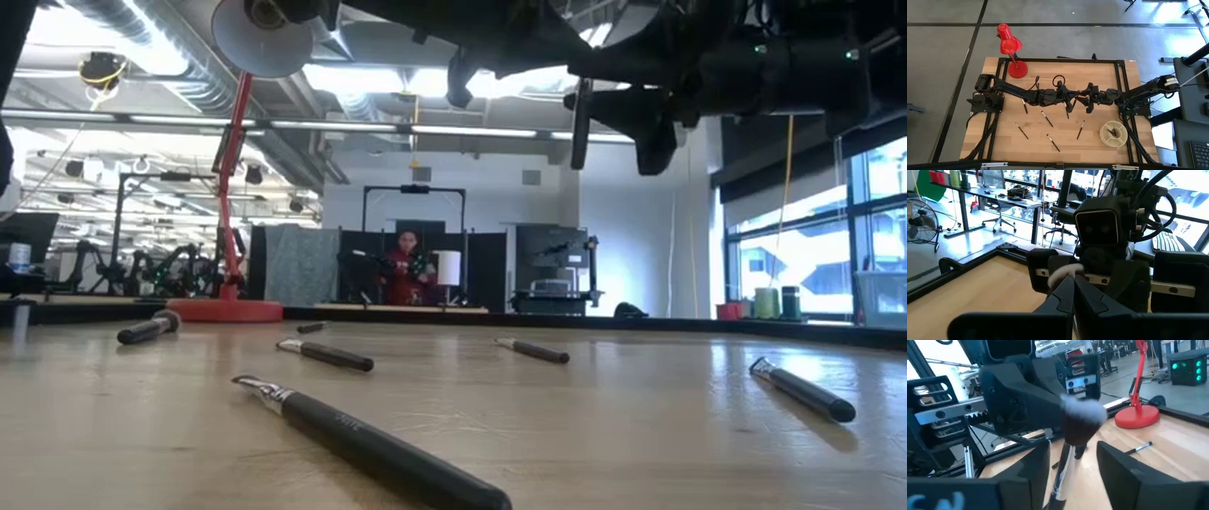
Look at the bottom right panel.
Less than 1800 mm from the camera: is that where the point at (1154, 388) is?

no

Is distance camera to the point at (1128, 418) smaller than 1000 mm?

yes

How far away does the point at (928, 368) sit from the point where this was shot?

~518 mm

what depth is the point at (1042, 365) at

~159 mm

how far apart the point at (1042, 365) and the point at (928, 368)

~570 mm

